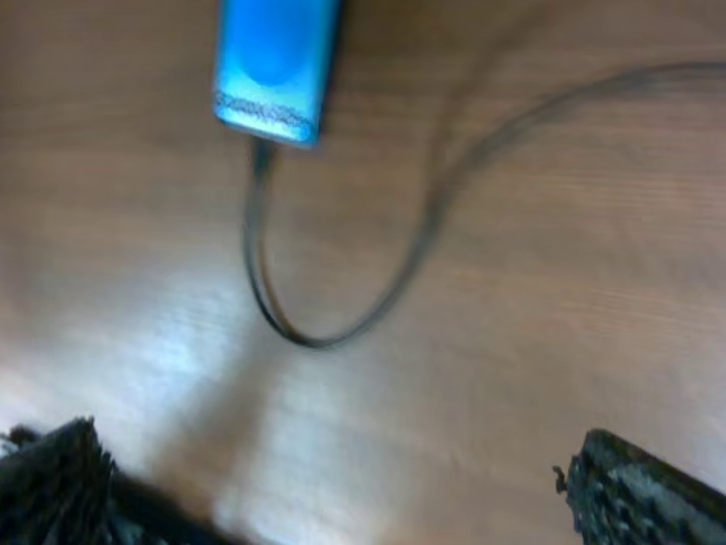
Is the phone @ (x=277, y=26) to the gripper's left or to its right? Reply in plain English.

Confirmed: left.

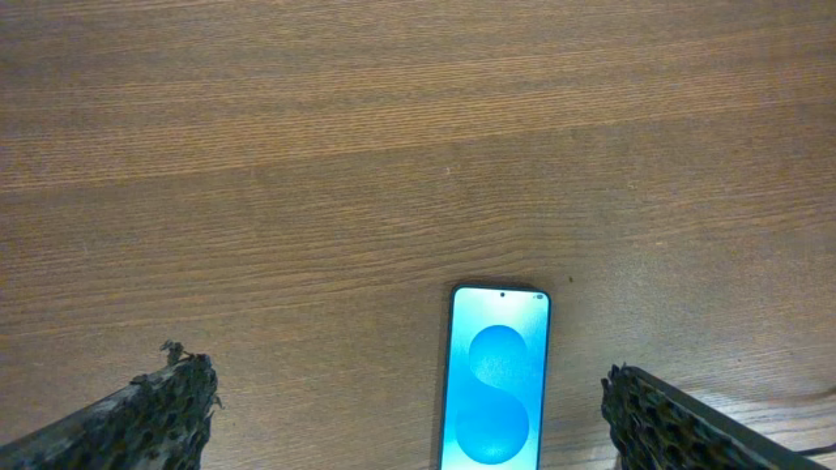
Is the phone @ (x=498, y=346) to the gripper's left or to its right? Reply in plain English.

Confirmed: right.

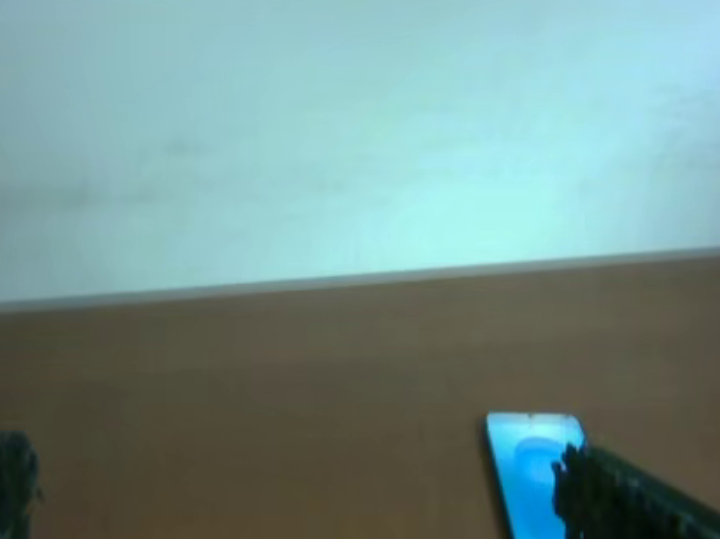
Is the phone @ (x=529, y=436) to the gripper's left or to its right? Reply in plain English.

Confirmed: right.

